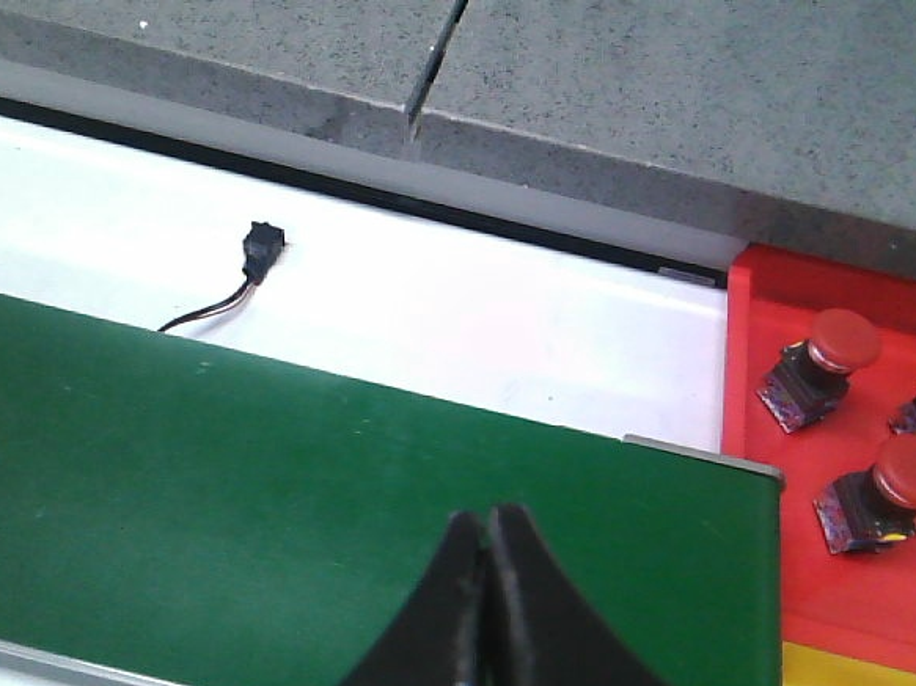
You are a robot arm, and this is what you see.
Estimate the red button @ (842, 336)'s position minus the fingertip point, component-wise along the camera axes x right, y down, z forward, in inches.
(7.3, -1.7, 11.5)

